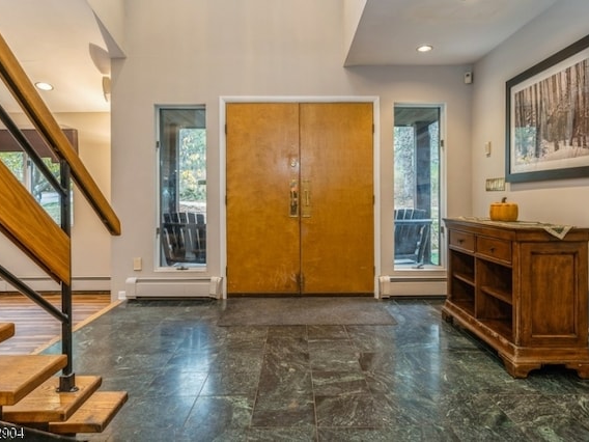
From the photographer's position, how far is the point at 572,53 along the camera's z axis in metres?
2.43

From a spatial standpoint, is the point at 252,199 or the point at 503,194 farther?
the point at 252,199

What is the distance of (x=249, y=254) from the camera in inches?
159

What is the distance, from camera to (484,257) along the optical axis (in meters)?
2.60

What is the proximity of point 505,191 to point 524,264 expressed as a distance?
137 cm

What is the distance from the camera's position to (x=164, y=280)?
13.1ft

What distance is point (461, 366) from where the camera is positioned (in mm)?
2335

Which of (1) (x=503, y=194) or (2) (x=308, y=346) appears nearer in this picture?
(2) (x=308, y=346)

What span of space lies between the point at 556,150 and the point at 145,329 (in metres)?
3.40

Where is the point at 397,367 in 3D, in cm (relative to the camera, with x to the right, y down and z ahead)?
(65, 92, 233)

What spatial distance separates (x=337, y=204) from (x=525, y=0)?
2.30m

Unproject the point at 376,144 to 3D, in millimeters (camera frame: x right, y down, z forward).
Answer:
(886, -819, 3996)

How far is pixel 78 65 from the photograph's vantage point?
406 centimetres

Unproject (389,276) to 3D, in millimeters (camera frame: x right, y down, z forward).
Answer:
(1023, 598, 4006)

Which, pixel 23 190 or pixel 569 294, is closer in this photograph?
pixel 23 190

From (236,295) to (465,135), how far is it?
300cm

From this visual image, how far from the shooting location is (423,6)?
2.71 m

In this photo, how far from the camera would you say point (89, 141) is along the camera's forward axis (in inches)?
192

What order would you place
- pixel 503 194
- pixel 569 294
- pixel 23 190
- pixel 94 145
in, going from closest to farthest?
pixel 23 190 < pixel 569 294 < pixel 503 194 < pixel 94 145

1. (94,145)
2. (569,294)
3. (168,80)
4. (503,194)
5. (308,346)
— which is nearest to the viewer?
(569,294)

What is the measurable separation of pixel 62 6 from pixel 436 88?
144 inches

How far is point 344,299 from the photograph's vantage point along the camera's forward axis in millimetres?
3956

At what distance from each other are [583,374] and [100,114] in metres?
5.53
